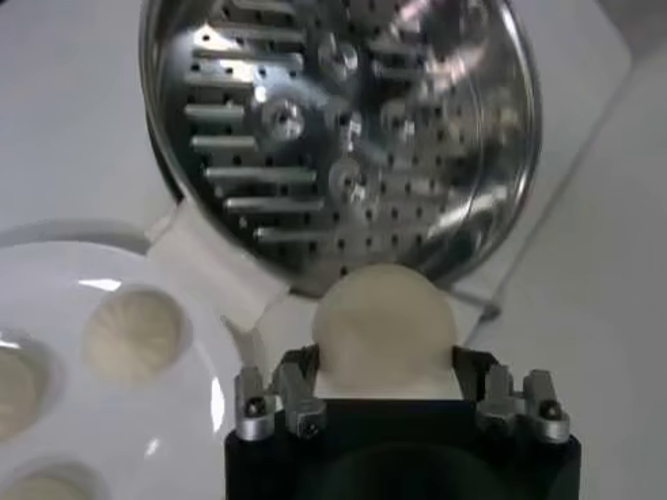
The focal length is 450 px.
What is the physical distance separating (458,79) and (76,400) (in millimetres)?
466

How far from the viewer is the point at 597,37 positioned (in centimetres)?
73.3

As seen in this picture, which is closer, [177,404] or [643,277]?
[177,404]

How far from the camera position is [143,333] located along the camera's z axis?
16.76 inches

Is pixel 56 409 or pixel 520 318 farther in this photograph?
pixel 520 318

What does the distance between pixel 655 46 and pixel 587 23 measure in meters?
0.126

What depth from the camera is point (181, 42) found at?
0.344 m

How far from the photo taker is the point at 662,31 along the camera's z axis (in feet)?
2.386

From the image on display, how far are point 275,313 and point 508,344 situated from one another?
1.048ft

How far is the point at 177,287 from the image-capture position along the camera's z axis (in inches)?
17.54

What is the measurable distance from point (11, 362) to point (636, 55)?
97.7cm

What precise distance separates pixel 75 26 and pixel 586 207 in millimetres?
673

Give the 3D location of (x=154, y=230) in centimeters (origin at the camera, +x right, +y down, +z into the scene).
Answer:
(-17.7, -1.9, 45.7)

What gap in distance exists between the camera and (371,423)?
15.2 cm

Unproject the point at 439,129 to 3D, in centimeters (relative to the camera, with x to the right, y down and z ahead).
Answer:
(10.5, -11.9, 43.9)

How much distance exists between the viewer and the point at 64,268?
0.414 meters

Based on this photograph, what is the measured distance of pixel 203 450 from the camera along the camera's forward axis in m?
0.445

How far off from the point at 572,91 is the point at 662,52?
0.188 meters

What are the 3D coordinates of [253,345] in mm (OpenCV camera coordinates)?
(-84, 101, 478)

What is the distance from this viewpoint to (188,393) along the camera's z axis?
446 millimetres
